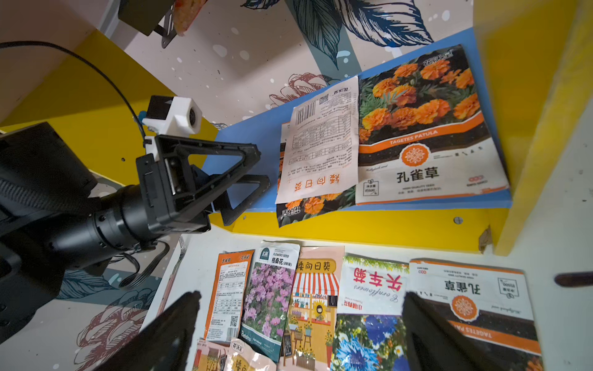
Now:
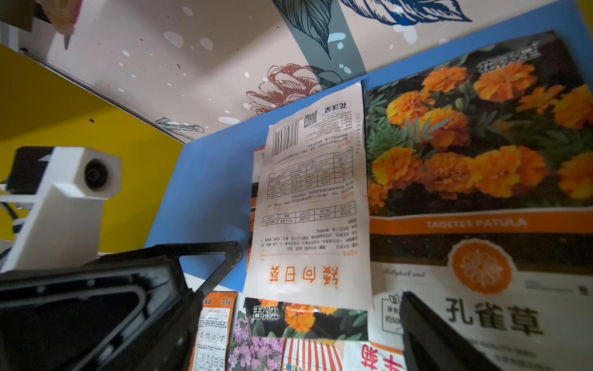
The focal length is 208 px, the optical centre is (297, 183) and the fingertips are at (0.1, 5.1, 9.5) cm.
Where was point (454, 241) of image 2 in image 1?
[403, 147]
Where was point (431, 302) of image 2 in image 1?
[390, 177]
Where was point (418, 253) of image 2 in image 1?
[385, 157]
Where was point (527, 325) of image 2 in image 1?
[432, 174]
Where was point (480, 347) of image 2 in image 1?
[411, 189]
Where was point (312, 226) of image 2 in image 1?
[323, 158]
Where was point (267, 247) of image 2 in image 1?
[292, 175]
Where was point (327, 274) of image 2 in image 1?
[332, 178]
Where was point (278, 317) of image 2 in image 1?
[299, 211]
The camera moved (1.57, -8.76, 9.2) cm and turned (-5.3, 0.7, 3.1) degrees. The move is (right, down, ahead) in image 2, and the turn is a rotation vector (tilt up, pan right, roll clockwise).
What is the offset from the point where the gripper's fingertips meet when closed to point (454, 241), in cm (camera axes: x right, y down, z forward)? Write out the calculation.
Match in image 1: (403, 147)
Lens distortion: small, but non-square pixels can throw off triangulation
Depth by eye ≈ 11.4 cm
Right of the camera ≈ 8.6 cm
Down from the camera ≈ 3.0 cm
From the fingertips = (right, down, depth) − fingertips = (8.6, 3.0, 11.4) − (0.1, 5.1, 9.5) = (8.5, -2.1, 1.9) cm
Between the fingers? no
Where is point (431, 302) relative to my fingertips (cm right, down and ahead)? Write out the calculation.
Match in image 1: (390, 177)
Lens distortion: small
Corrected for the turn = (390, 177) rotated by (5.3, -0.7, -3.1) degrees = (387, 153)
Parallax in y = 153 − 302 = -149 px
Pixels from centre = 153 − 183 = -30 px
Depth = (focal length × move down − pixels from centre × move ahead) ÷ parallax = (208 × (-8.76) − (-30) × 9.2) ÷ (-149) = (-1822.08 − (-276)) ÷ (-149) = -1546.08 ÷ (-149) = 10.4 cm
Right of the camera ≈ 6.8 cm
Down from the camera ≈ 5.6 cm
From the fingertips = (right, down, depth) − fingertips = (6.8, 5.6, 10.4) − (0.1, 5.1, 9.5) = (6.7, 0.5, 0.9) cm
Between the fingers? no
